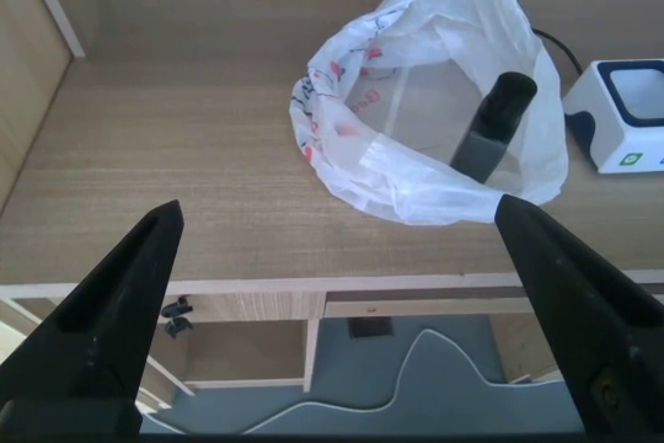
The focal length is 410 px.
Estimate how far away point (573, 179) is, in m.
0.438
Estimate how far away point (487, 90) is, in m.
0.467
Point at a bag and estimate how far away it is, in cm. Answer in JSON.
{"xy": [405, 71], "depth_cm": 51.5}
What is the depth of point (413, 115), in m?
0.475
